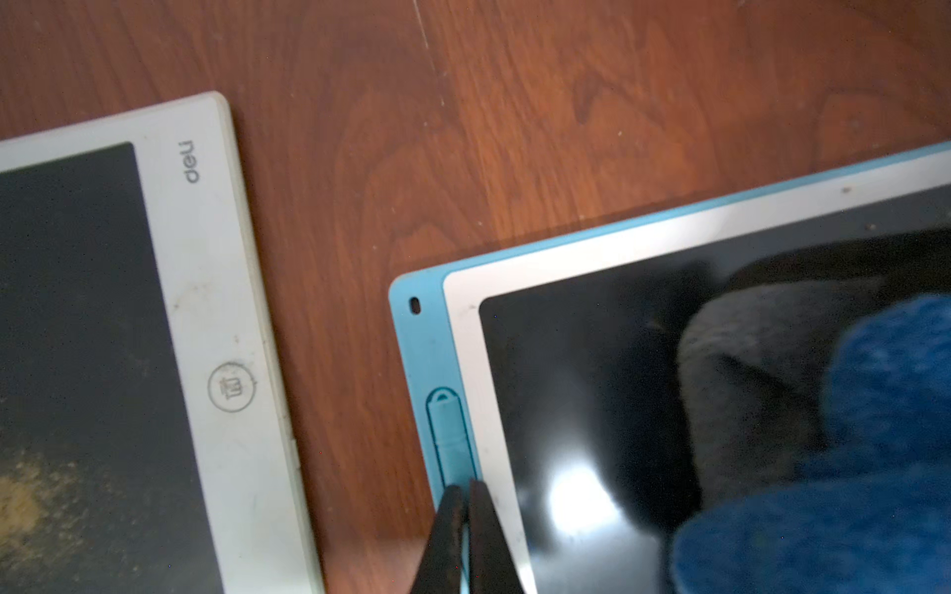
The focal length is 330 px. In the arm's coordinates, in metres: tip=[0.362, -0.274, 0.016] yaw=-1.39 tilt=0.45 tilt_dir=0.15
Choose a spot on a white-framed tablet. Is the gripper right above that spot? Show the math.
White-framed tablet: pixel (843, 205)
Going straight down, the gripper lands at: (467, 493)
Gap right in the picture ~ 0.104 m
Gap up in the picture ~ 0.076 m
Picture right, in the arm's axes = (cos(yaw), sin(yaw)) = (cos(-1.39), sin(-1.39)) = (0.180, -0.984)
Picture up, in the arm's axes = (-sin(yaw), cos(yaw)) = (0.984, 0.180)
Move = gap right * picture right + gap up * picture up = 0.104 * (0.180, -0.984) + 0.076 * (0.984, 0.180) = (0.094, -0.089) m
Goal = tip + move = (0.362, -0.274) + (0.094, -0.089) = (0.456, -0.363) m
Distance to move = sqrt(0.094**2 + (-0.089)**2) = 0.129 m
Lined up (within 0.02 m)? 0.129 >= 0.02, so no
